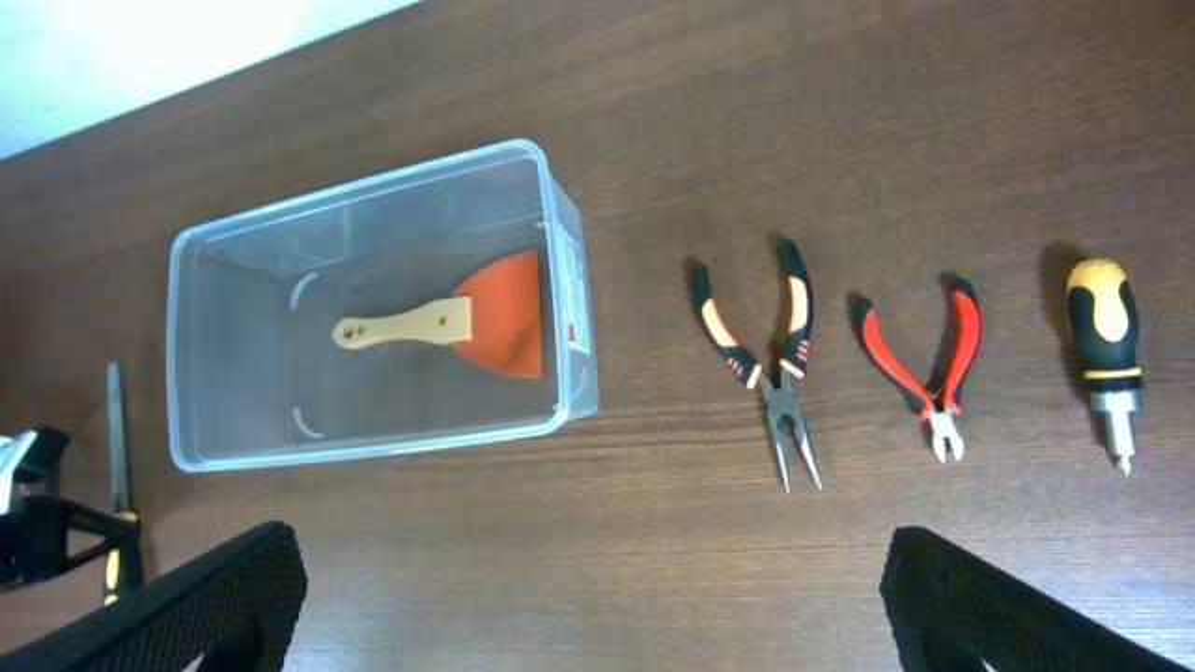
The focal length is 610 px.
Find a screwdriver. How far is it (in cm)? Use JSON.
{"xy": [1102, 308], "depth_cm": 33.3}
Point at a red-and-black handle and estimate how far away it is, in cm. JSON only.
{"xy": [740, 361], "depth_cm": 40.5}
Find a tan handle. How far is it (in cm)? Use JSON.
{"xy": [437, 323], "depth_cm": 47.5}
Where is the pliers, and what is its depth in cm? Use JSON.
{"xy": [787, 419], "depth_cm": 40.0}
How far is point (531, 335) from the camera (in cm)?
45.9
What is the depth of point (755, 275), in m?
0.423
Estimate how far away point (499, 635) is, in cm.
44.8
